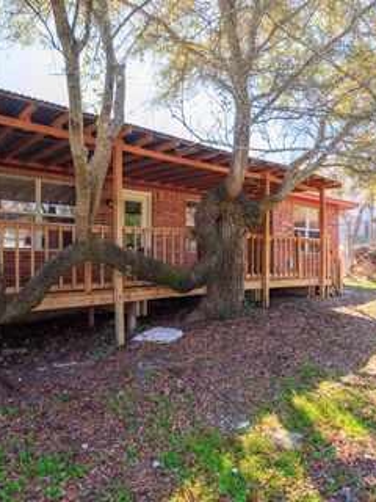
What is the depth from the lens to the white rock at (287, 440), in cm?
349.3
